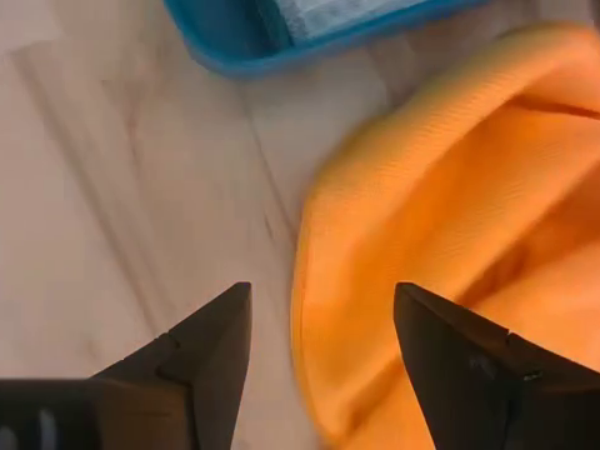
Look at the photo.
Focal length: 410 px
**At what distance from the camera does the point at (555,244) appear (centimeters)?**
18 cm.

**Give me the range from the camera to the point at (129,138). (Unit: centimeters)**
16 cm.

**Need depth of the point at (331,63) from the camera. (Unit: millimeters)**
167 mm.

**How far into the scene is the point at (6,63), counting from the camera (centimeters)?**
14 cm.

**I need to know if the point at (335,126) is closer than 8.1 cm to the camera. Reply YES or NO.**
NO.

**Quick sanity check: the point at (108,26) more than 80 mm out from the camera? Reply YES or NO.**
YES.

